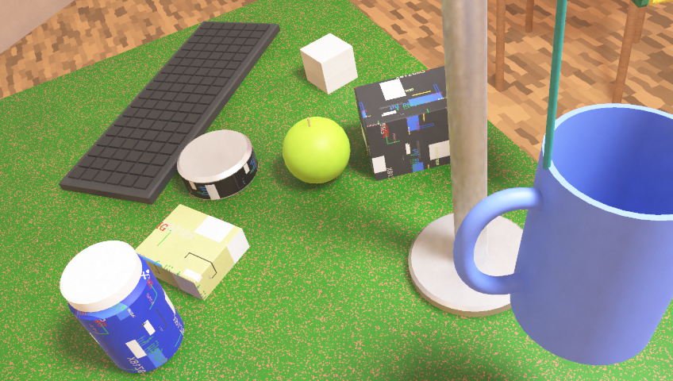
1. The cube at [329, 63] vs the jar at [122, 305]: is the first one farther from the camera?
Yep.
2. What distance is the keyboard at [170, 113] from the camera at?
Approximately 0.770 m.
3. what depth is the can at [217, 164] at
Approximately 0.653 m.
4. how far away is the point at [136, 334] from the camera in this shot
Approximately 0.487 m.
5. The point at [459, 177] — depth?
Approximately 0.456 m.
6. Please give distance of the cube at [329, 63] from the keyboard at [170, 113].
Approximately 0.211 m.
